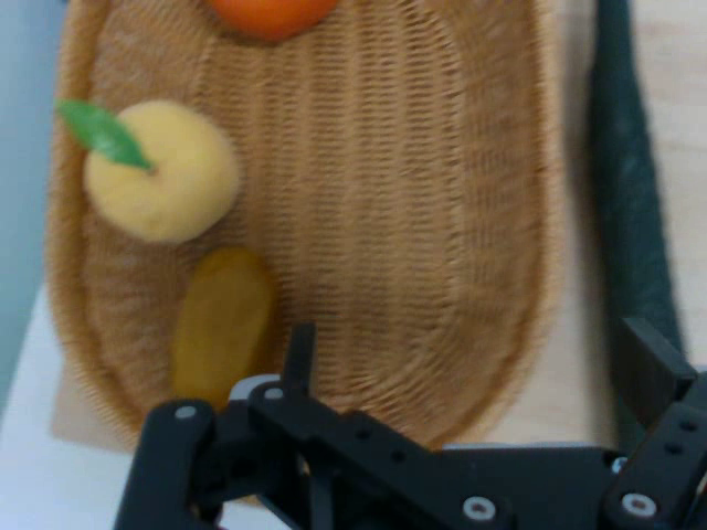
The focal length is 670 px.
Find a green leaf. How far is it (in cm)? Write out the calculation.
Pixel: (99, 131)
Edge pixels: (92, 149), (118, 120)
Size in pixels = sqrt((118 - 92)^2 + (149 - 120)^2) = 39 px
Actual size: about 2.0 cm
Distance from the camera = focal length * actual size / size in pixels = 670 * 2.0 / 39 = 34.4 cm
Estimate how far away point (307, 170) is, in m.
0.41
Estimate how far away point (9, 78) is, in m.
0.55
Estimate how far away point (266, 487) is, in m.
0.14
